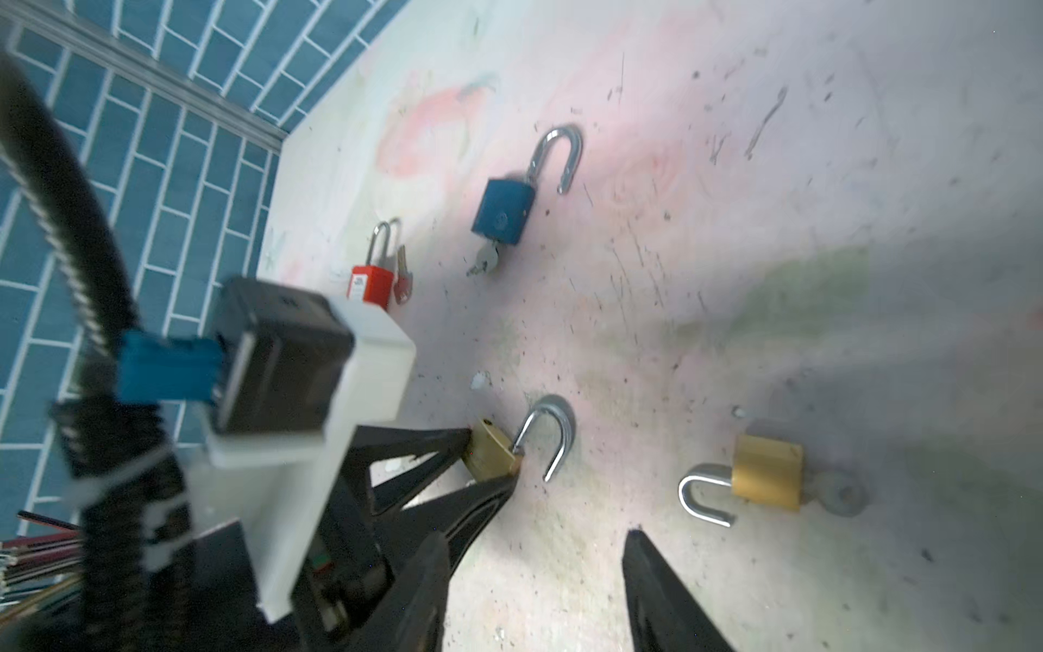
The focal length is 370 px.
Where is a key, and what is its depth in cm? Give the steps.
Location: (403, 286)
Edge pixels: (401, 304), (405, 252)
Size in the image = sqrt((405 - 401)^2 + (304 - 252)^2) = 52 px
True size ≈ 4.5 cm
Depth = focal length * true size / size in the image = 370 * 4.5 / 52 = 32.0 cm
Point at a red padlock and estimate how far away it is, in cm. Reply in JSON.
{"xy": [371, 279], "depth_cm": 31.1}
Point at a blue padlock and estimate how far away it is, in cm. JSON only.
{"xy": [508, 198], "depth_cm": 22.6}
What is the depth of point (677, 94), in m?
0.181
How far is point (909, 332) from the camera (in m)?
0.115
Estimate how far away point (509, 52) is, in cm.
27.7
